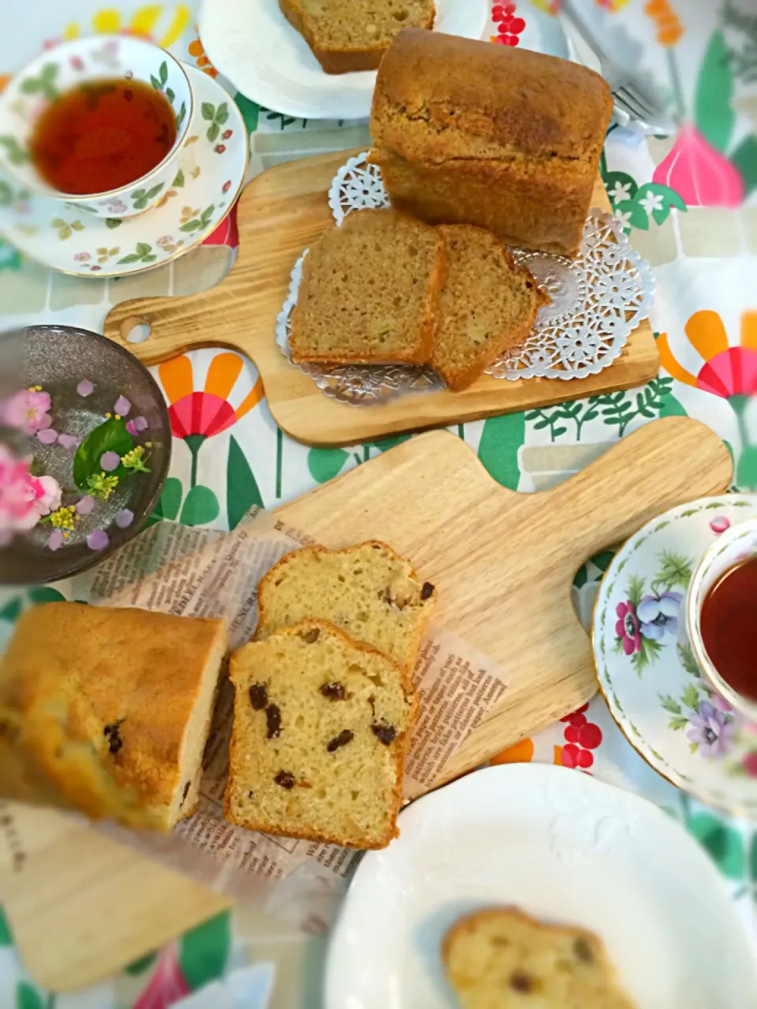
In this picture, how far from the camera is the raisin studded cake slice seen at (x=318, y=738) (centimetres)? 49.6 cm
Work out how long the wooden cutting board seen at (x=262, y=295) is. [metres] 0.266 m
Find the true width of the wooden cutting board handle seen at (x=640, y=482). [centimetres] 3.8 cm
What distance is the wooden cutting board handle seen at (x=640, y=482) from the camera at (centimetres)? 52.9 cm
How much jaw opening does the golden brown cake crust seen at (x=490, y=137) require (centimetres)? 8.6 cm
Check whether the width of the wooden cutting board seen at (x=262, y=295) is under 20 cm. yes
